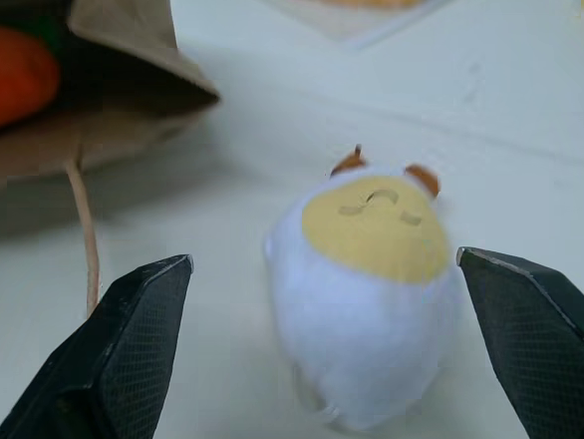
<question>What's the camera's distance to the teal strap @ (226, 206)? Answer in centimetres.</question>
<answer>This image doesn't seem to have a teal strap in it.</answer>
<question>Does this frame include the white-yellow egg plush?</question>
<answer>yes</answer>
